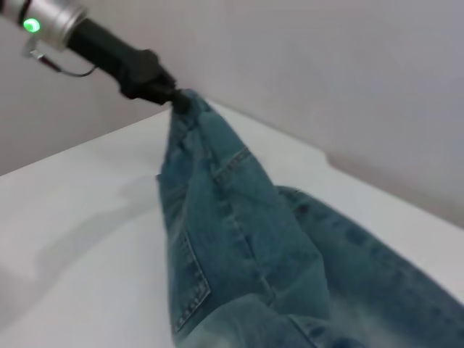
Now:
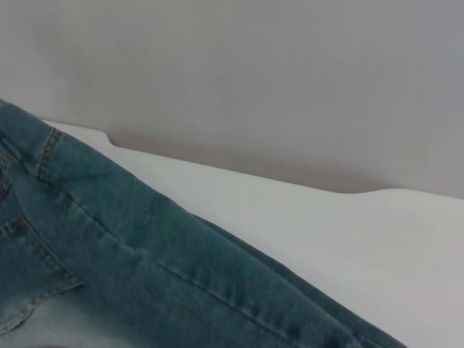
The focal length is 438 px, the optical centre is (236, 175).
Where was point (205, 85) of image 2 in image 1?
[445, 142]
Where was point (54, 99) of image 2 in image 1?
[288, 116]
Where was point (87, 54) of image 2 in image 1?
[336, 90]
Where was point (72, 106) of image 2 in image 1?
[303, 126]
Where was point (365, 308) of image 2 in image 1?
out of view
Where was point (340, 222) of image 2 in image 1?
out of view
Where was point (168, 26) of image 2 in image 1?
[428, 87]
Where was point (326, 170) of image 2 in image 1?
out of view
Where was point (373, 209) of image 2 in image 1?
out of view
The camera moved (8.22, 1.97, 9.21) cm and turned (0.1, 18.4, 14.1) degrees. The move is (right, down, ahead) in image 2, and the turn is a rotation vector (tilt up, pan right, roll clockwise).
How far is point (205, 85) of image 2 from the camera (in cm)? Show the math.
In image 1: (445, 142)
Lens distortion: small
Without the rotation = (445, 142) rotated by (-0.1, -18.4, -14.1) degrees = (279, 116)
Disparity in x = 279 − 205 = 74 px
Pixels from centre = 279 − 236 = 43 px
Depth = (focal length × move right − pixels from centre × move ahead) / disparity = (438 × 8.22 − 43 × 9.21) / 74 = (3600.36 − 396.03) / 74 = 3204.33 / 74 = 43.3 cm
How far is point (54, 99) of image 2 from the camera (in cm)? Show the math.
In image 1: (288, 116)
Lens distortion: small
Without the rotation = (288, 116) rotated by (-0.1, -18.4, -14.1) degrees = (131, 122)
Disparity in x = 131 − 54 = 77 px
Pixels from centre = 131 − 236 = -105 px
Depth = (focal length × move right − pixels from centre × move ahead) / disparity = (438 × 8.22 − (-105) × 9.21) / 77 = (3600.36 − (-967.05)) / 77 = 4567.41 / 77 = 59.3 cm
